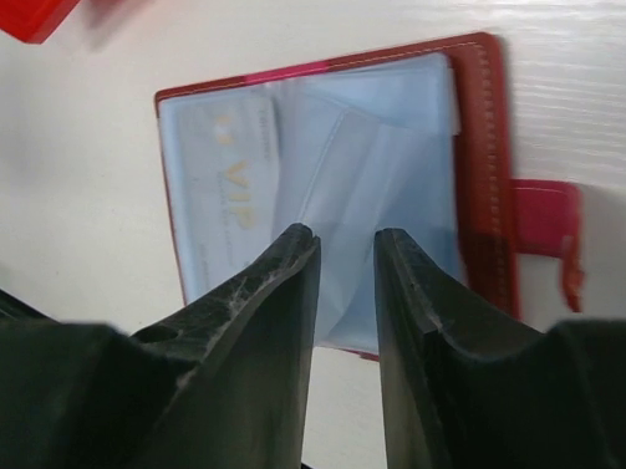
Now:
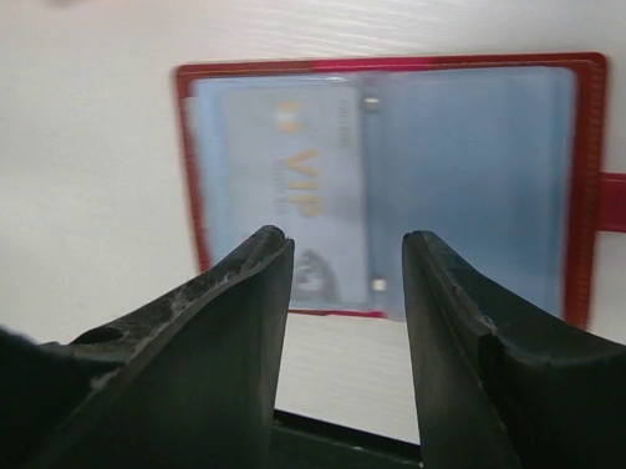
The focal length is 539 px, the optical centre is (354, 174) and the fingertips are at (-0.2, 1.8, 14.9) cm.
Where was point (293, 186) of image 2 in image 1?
[232, 198]
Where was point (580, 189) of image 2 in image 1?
[483, 197]
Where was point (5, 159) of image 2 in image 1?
[74, 180]
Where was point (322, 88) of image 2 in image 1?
[245, 100]
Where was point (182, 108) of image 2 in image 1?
[159, 129]
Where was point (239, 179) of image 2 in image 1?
[195, 192]
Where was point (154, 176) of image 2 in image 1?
[149, 191]
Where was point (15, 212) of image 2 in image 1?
[80, 224]
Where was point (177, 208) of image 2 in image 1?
[165, 221]
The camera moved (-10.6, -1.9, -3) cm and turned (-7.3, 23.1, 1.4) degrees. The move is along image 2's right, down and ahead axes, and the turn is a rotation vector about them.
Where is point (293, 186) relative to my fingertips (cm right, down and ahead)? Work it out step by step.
Match in image 1: (232, 198)
Lens distortion: small
Corrected for the turn = (232, 198) rotated by (7.3, -23.1, -1.4) degrees = (-37, 133)
Parallax in x = -37 - 293 = -330 px
Pixels from centre = -37 - 354 = -391 px
Depth = (focal length * move right - pixels from centre * move ahead) / parallax = (539 * (-10.6) - (-391) * (-3)) / (-330) = (-5713.4 - 1173) / (-330) = -6886.4 / (-330) = 20.9 cm
Right of the camera = (x - centre x) * depth / focal length = (293 - 354) * 20.9 / 539 = -2.4 cm
Down from the camera = (y - centre y) * depth / focal length = (186 - 174) * 20.9 / 539 = 0.5 cm
Offset = (right, down, depth) - fingertips = (-2.4, 0.5, 20.9) - (-0.2, 1.8, 14.9) = (-2.2, -1.3, 6.0) cm
Between the fingers? no
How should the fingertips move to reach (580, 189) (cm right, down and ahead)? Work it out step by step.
Match in image 1: (483, 197)
Lens distortion: small
Corrected for the turn = (483, 197) rotated by (7.3, -23.1, -1.4) degrees = (262, 127)
Parallax in x = 262 - 580 = -318 px
Pixels from centre = 262 - 354 = -92 px
Depth = (focal length * move right - pixels from centre * move ahead) / parallax = (539 * (-10.6) - (-92) * (-3)) / (-318) = (-5713.4 - 276) / (-318) = -5989.4 / (-318) = 18.8 cm
Right of the camera = (x - centre x) * depth / focal length = (580 - 354) * 18.8 / 539 = 7.9 cm
Down from the camera = (y - centre y) * depth / focal length = (189 - 174) * 18.8 / 539 = 0.5 cm
Offset = (right, down, depth) - fingertips = (7.9, 0.5, 18.8) - (-0.2, 1.8, 14.9) = (8.1, -1.3, 3.9) cm
Between the fingers? no
